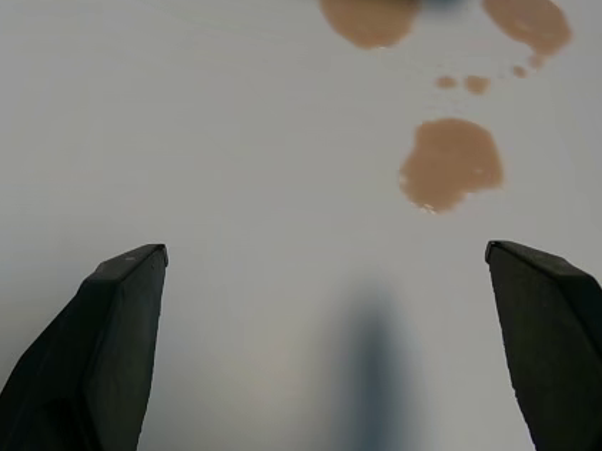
Question: Calculate the distance from the point at (116, 94) to the point at (211, 361). Measure in millimetres.
Answer: Around 100 mm

Question: The point at (597, 96) and the point at (270, 246): which of them is farther from the lens?
Answer: The point at (597, 96)

Question: Let me know the depth of the point at (509, 177). Measure in millimetres.
Answer: Around 209 mm

Question: Let me know the depth of the point at (211, 361). Measure in millimetres.
Answer: Around 155 mm

Question: Could you estimate how far the point at (477, 354) is from the camera? Measure in millimetres.
Answer: Around 169 mm

Question: Determine whether the point at (267, 160) is located at a distance greater than 80 mm from the camera.
Answer: Yes

Question: What's the straight distance from the point at (509, 177) over to the point at (477, 354)? Measure in millimetres.
Answer: Around 73 mm

